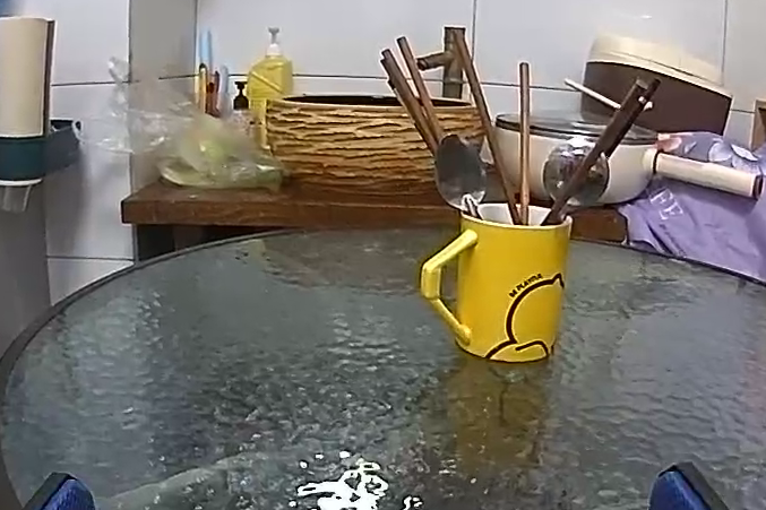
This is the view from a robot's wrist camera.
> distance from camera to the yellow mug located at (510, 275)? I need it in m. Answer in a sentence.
The yellow mug located at (510, 275) appears at a camera distance of 0.496 m.
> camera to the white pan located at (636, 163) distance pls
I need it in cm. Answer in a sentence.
Looking through the camera, the white pan located at (636, 163) is about 105.0 cm away.
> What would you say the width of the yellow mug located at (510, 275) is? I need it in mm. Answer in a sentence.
Edge to edge, the yellow mug located at (510, 275) spans 110 mm.
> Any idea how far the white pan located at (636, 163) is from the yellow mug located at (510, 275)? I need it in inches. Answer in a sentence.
As the crow flies, the white pan located at (636, 163) to the yellow mug located at (510, 275) is 26.2 in.
